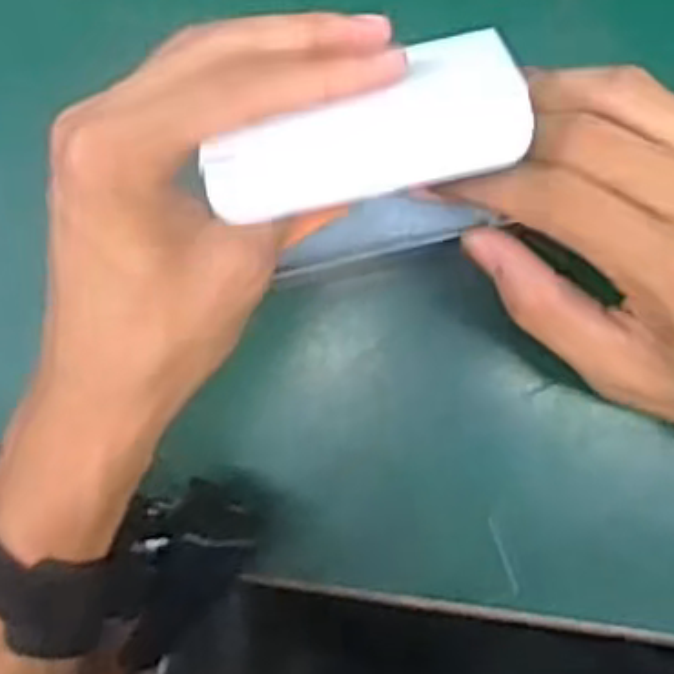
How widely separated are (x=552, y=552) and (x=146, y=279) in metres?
0.229

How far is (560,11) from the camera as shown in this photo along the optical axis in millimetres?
495

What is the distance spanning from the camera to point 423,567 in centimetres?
49.5

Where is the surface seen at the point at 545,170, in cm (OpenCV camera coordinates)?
(6.2, -5.0, 34.8)

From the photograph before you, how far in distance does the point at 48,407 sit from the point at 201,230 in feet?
0.247

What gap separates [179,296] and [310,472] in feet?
0.547

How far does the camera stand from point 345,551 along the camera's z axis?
49.8 cm

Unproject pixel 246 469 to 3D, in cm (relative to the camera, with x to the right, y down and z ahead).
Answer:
(-3.7, 5.5, 49.8)

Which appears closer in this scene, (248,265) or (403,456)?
(248,265)

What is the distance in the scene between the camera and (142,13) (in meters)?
0.499

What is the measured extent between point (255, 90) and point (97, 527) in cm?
14.6

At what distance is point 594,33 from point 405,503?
215mm

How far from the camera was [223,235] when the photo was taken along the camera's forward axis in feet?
1.151

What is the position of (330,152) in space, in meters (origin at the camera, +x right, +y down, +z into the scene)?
(-0.002, -0.053, 0.340)

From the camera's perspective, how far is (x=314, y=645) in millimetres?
485

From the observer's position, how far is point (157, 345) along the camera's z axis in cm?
35.4

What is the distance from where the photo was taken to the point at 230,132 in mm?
344

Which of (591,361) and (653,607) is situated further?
(653,607)

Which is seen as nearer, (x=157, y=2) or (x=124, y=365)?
(x=124, y=365)

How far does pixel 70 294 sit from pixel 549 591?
0.245m

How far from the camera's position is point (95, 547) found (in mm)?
387
